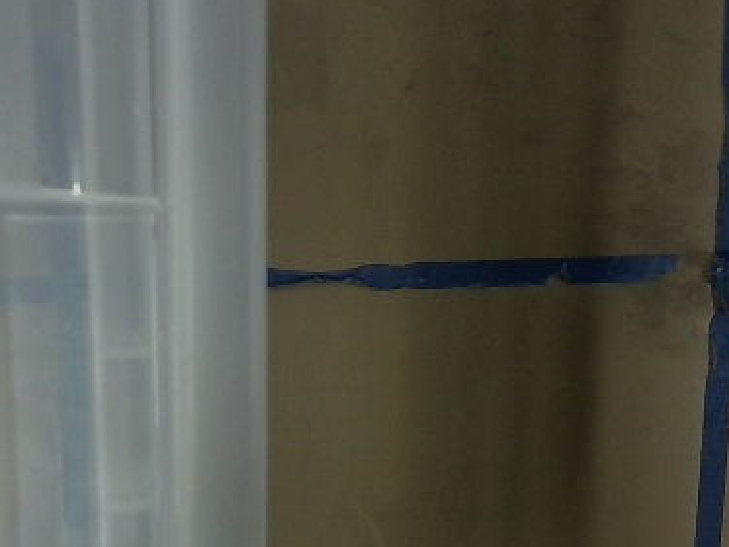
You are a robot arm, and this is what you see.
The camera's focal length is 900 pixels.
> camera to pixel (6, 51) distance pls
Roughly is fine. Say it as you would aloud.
Twelve inches
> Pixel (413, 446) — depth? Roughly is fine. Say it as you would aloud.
Thirteen inches
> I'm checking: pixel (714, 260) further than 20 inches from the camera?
No
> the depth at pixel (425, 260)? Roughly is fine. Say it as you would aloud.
Thirteen inches
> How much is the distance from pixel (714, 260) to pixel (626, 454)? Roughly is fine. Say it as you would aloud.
Three inches
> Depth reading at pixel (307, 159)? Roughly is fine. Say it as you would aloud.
Thirteen inches
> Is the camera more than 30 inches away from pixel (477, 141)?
No
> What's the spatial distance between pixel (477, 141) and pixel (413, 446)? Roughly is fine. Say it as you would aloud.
Five inches
